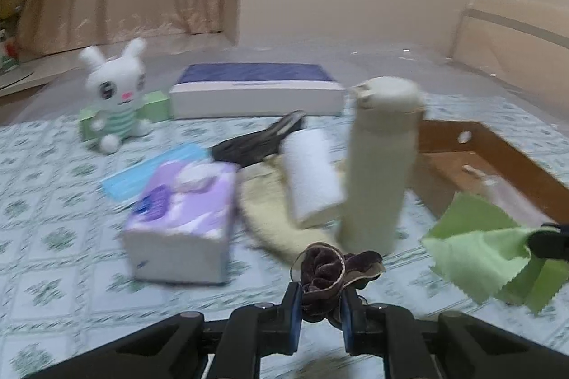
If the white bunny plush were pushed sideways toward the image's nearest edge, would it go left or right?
left
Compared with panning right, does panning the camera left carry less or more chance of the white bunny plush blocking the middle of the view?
more
